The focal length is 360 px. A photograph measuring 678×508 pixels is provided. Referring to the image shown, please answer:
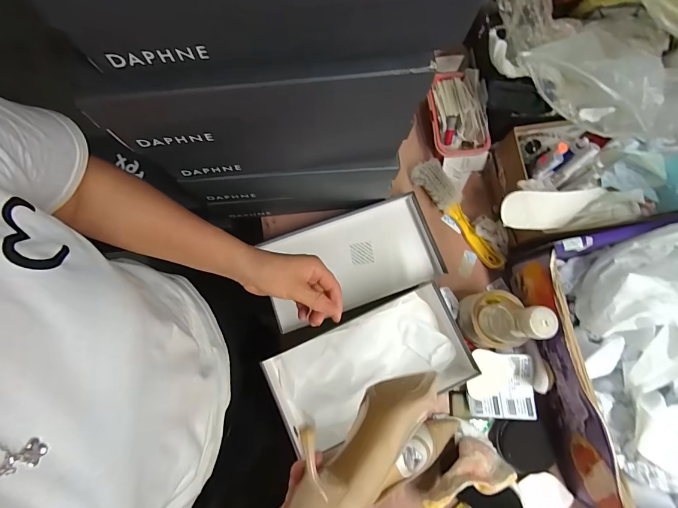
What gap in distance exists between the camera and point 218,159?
0.419m

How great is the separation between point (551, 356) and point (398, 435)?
0.340 metres

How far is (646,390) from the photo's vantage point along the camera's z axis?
1.682 ft

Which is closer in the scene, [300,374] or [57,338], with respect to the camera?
[57,338]

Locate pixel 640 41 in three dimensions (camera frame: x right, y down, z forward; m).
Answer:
(0.490, -0.345, 0.579)

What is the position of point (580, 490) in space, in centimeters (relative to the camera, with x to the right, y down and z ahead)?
(37.3, 36.6, 55.1)

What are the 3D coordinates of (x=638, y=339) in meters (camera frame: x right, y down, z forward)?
(0.449, 0.128, 0.534)

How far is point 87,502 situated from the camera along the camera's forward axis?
0.210 metres

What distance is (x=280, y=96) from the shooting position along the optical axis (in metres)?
0.312

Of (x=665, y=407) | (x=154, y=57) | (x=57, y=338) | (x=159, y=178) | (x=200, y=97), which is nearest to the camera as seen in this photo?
(x=57, y=338)

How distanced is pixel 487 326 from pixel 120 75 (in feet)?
1.891

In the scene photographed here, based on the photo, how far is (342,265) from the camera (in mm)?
646

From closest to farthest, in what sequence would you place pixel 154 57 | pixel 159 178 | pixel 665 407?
pixel 154 57 → pixel 159 178 → pixel 665 407

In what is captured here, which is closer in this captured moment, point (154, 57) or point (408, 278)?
point (154, 57)

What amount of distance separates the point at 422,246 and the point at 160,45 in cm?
49.6

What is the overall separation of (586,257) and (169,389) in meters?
0.630

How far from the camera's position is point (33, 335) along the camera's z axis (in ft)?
0.669

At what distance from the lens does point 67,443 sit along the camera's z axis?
0.685 ft

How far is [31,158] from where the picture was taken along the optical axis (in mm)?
259

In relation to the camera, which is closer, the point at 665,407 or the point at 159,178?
the point at 159,178

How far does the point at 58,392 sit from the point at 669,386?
74.4 cm

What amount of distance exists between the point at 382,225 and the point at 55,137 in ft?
1.577

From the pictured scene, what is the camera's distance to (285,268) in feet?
1.332
